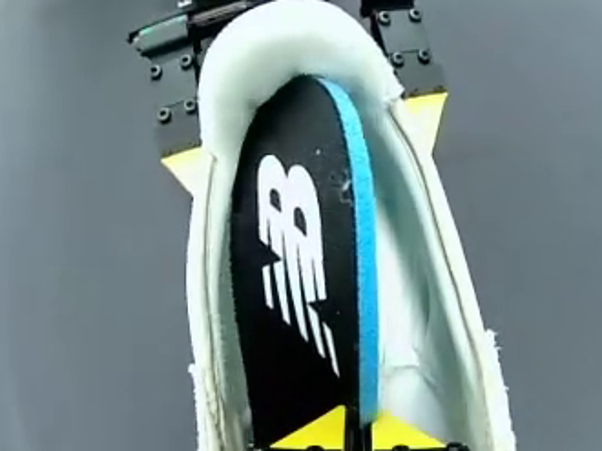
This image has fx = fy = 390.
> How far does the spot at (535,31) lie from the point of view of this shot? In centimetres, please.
19.4 cm
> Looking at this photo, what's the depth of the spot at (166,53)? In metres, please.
0.148 m
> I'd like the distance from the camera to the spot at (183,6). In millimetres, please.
147 mm
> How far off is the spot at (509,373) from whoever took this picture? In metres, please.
0.155 m
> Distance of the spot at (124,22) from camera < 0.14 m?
nope
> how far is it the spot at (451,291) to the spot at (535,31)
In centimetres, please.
20.5 cm
